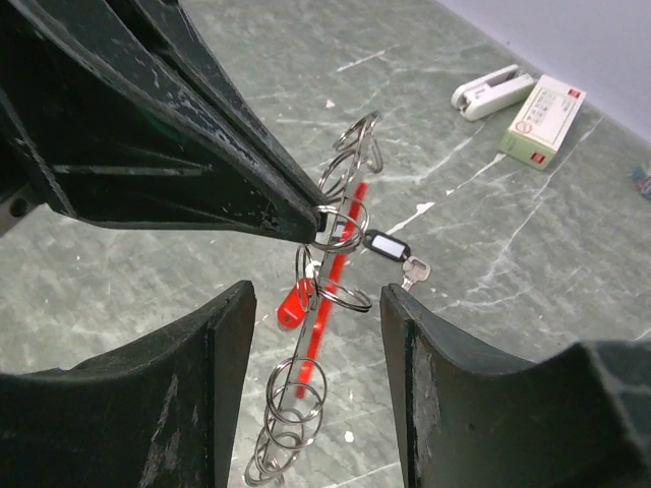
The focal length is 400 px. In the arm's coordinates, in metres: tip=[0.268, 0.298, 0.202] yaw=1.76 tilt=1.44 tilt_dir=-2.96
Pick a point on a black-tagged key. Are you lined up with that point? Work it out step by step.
Black-tagged key: pixel (380, 243)
Spot straight below the gripper: (320, 390)
Offset right in the image ≈ 0.055 m
Offset up in the image ≈ 0.135 m
Image right, in the arm's axes = (cos(yaw), sin(yaw)) = (cos(1.76), sin(1.76)) = (-0.188, 0.982)
Image up, in the arm's axes = (-sin(yaw), cos(yaw)) = (-0.982, -0.188)
Move = offset right × image right + offset up × image up = 0.055 × (-0.188, 0.982) + 0.135 × (-0.982, -0.188) = (-0.143, 0.029) m
New position = tip + move = (0.268, 0.298) + (-0.143, 0.029) = (0.125, 0.327) m
Distance to move = √((-0.143)² + 0.029²) = 0.146 m
Lined up (within 0.02 m)? 0.146 ≥ 0.02, so no
